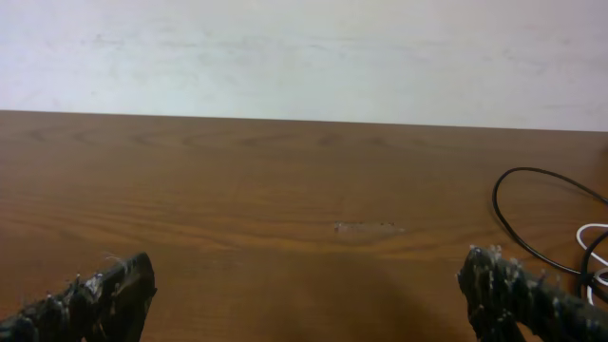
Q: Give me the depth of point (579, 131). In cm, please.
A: 59.5
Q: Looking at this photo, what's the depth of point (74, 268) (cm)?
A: 29.9
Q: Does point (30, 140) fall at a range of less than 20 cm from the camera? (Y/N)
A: N
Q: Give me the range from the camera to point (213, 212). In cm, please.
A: 37.5
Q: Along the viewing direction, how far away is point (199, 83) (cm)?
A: 58.0
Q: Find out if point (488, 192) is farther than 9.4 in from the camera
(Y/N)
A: Y
